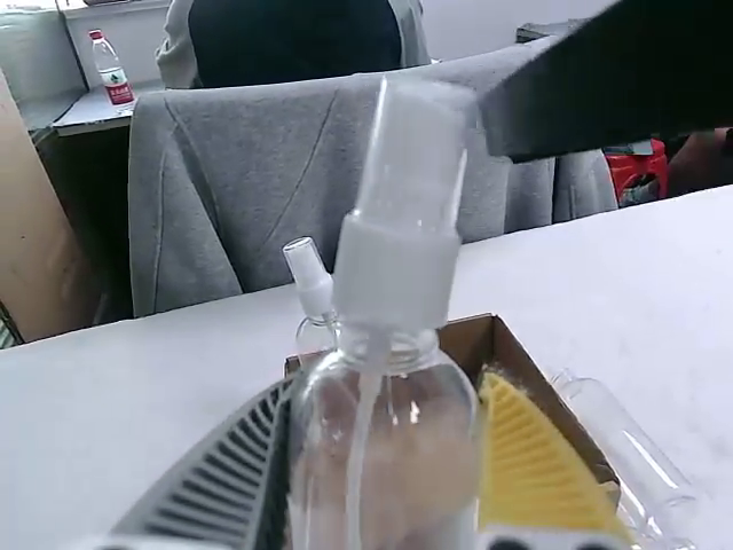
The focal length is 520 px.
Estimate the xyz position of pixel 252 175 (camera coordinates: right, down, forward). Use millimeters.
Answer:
(-124, -110, 557)

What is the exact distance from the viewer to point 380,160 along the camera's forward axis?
12.0 centimetres

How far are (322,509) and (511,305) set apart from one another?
359mm

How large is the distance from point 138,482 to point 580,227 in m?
0.471

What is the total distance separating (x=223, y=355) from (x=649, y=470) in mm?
339

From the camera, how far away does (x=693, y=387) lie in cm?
35.0

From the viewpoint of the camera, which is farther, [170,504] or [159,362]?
[159,362]

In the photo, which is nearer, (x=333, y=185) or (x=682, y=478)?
(x=682, y=478)

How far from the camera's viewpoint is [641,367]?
0.372 m

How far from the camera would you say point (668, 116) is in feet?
0.240

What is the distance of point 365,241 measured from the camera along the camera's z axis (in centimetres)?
12.2

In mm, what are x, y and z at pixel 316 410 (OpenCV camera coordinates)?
(-13, 33, 129)

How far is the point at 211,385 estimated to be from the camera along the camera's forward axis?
43.4cm

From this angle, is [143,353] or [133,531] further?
[143,353]

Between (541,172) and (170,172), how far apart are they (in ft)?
1.334

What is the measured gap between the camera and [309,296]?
0.322 meters

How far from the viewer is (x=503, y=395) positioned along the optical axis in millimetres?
134
